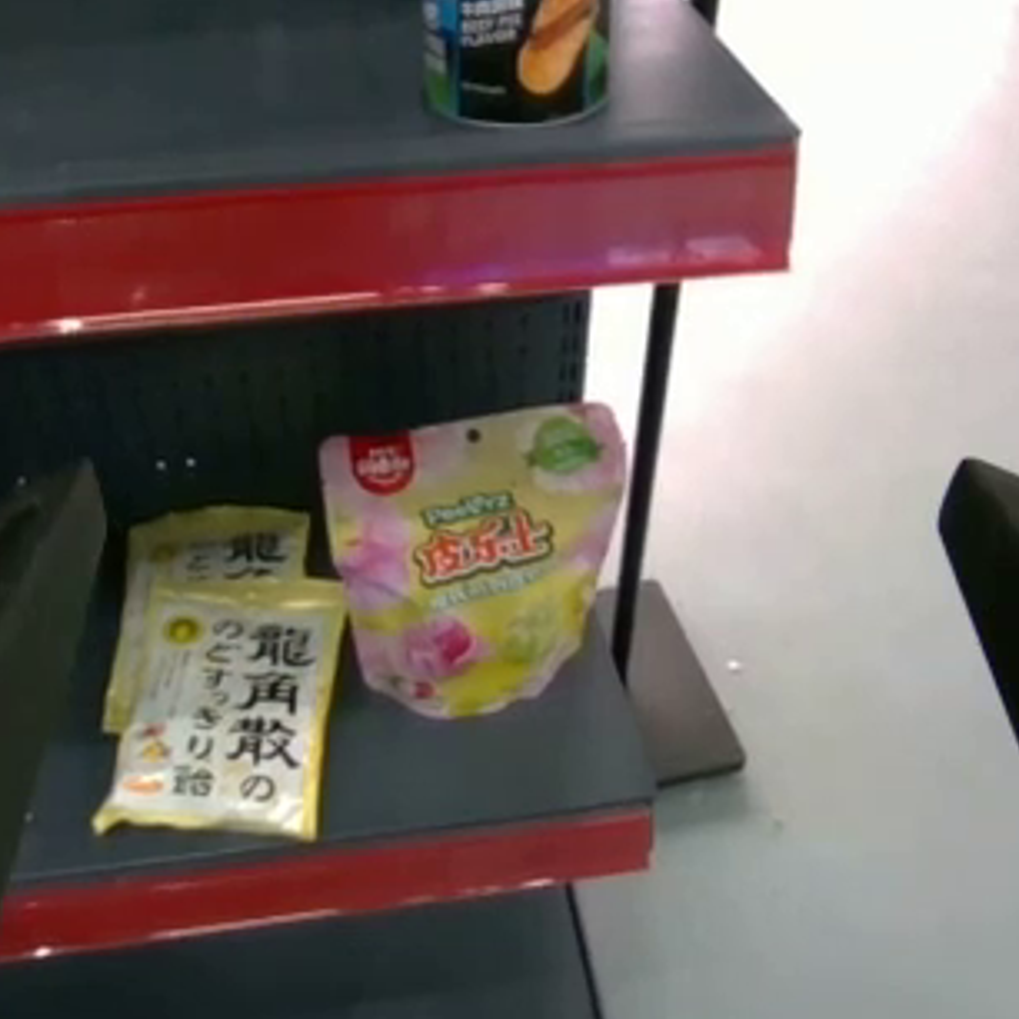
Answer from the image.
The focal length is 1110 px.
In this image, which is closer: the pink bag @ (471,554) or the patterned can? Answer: patterned can
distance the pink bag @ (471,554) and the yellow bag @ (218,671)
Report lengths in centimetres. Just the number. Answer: 19.5
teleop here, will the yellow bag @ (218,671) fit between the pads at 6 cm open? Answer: No
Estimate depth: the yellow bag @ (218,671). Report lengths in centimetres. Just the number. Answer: 71.9
